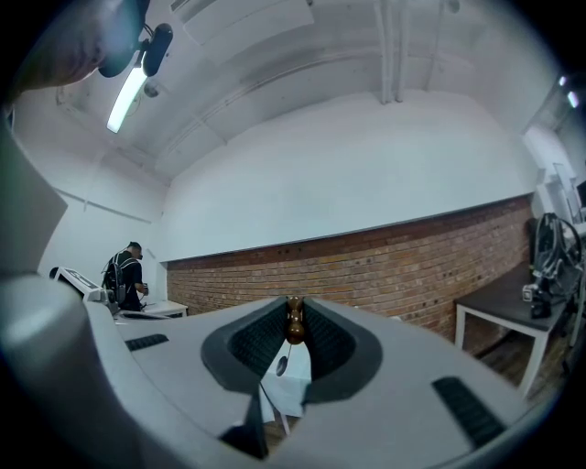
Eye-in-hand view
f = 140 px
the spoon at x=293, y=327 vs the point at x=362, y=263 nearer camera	The spoon at x=293, y=327.
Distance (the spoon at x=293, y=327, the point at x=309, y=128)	1656 mm.
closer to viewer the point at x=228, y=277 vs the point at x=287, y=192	The point at x=287, y=192.
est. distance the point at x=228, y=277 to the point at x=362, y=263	1305 mm.
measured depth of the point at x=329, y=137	1150 mm.
